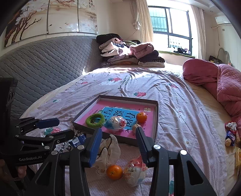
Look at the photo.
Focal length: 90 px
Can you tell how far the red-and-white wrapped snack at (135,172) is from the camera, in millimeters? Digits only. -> 148
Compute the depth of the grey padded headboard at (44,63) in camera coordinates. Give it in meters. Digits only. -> 0.588
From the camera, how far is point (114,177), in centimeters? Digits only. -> 16.2
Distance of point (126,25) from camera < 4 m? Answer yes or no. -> yes
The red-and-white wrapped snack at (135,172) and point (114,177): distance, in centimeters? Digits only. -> 5.5
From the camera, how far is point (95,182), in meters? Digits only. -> 0.165
